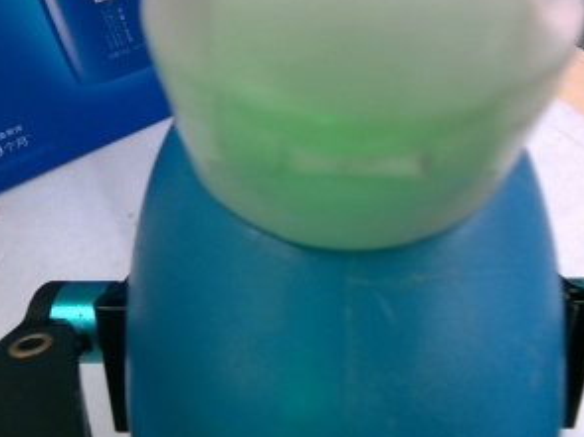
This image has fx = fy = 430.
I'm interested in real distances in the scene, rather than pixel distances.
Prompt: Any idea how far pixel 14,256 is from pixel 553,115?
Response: 34.7 centimeters.

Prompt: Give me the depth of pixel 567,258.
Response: 23.0 centimeters.

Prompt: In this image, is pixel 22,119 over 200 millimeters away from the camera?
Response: Yes.

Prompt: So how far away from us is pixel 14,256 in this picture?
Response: 23.8 centimeters.

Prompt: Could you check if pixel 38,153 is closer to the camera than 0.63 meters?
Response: Yes.

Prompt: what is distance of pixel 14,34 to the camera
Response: 20.9 centimeters.

